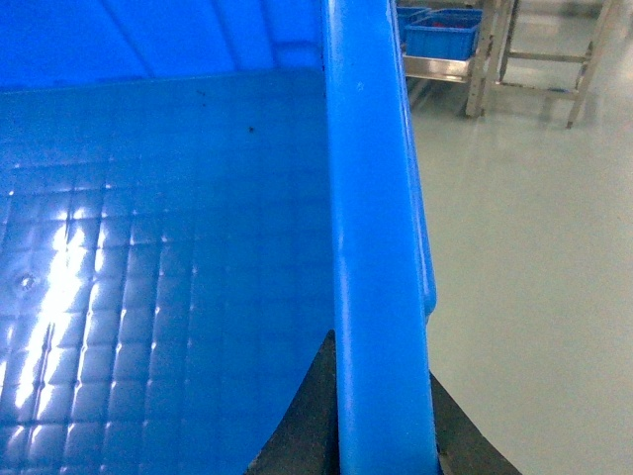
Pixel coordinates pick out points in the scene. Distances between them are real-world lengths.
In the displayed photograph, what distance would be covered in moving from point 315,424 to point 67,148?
0.295 meters

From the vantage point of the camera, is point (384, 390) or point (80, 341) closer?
point (384, 390)

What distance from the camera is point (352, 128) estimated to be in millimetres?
81

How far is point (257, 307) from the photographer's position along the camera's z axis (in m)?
0.233

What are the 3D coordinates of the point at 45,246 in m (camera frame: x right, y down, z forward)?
(-0.183, 0.001, 0.259)

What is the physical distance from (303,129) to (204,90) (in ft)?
0.255

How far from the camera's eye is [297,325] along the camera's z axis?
0.229 m

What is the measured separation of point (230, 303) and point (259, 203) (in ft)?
0.216

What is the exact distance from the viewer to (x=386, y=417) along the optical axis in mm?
64

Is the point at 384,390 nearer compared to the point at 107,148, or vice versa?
the point at 384,390

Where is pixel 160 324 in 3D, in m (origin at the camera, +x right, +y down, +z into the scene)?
(-0.097, 0.047, 0.235)

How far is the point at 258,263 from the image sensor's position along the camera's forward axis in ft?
0.793

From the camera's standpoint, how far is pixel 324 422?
2.59 inches

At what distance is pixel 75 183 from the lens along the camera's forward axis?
0.270 metres

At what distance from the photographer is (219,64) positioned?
27.6 cm

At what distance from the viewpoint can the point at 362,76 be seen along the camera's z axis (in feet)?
0.276

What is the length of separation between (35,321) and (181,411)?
0.114m

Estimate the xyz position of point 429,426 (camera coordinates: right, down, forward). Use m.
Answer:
(0.017, 0.029, 0.064)

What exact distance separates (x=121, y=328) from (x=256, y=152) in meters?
0.138

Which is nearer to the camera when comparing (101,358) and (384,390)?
(384,390)

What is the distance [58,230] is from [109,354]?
94mm
